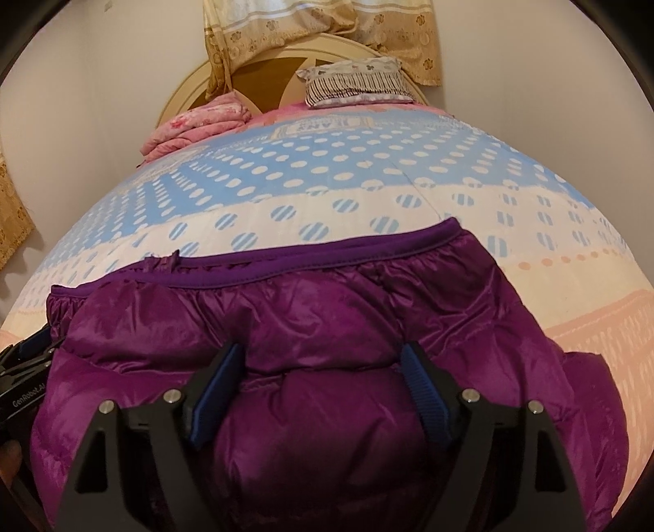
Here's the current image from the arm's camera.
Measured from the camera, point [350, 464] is 7.1 cm away.
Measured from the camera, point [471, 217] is 22.6 cm away.
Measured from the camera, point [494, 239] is 19.7 cm away.
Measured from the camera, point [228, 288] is 12.4 cm away.
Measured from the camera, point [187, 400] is 6.6 cm away.
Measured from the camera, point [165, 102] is 113.8 cm away.
